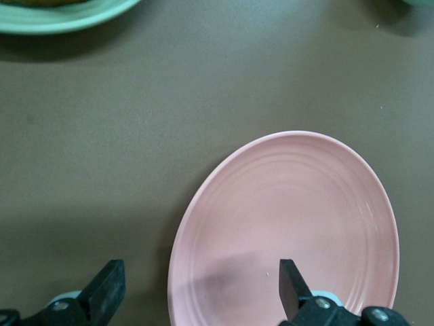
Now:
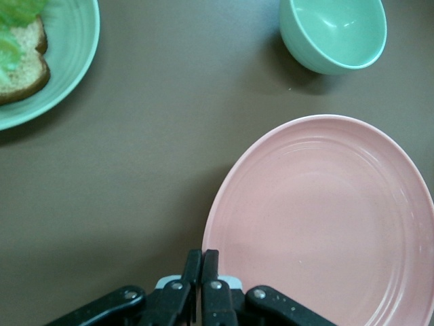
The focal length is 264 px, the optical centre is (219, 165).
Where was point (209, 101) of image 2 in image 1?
[293, 31]
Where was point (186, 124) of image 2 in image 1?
[269, 56]
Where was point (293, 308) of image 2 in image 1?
on the gripper
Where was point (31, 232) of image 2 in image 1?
[98, 173]
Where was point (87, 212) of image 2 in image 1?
[162, 153]
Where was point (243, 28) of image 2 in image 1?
out of view
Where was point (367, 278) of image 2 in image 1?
out of view
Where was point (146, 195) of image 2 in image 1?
[227, 137]
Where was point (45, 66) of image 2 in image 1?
out of view
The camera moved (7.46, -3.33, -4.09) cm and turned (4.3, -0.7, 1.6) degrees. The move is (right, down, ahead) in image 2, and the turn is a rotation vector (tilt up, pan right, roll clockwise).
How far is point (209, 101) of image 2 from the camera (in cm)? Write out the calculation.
Match in image 1: (293, 31)
Lens distortion: small
With the camera's turn undone = (293, 31) rotated by (-4.3, 0.7, -1.6) degrees = (290, 53)
Disparity in x = 290 - 209 = 81 px
Pixels from centre = 290 - 219 = 71 px
Depth = (focal length × move right - pixels from centre × move ahead) / disparity = (264 × 7.46 - 71 × (-4.09)) / 81 = (1969.44 - (-290.39)) / 81 = 2259.83 / 81 = 27.9 cm
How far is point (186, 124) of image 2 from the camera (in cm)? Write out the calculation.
Match in image 1: (269, 56)
Lens distortion: small
With the camera's turn undone = (269, 56) rotated by (-4.3, 0.7, -1.6) degrees = (268, 77)
Disparity in x = 268 - 186 = 82 px
Pixels from centre = 268 - 219 = 49 px
Depth = (focal length × move right - pixels from centre × move ahead) / disparity = (264 × 7.46 - 49 × (-4.09)) / 82 = (1969.44 - (-200.41)) / 82 = 2169.85 / 82 = 26.5 cm
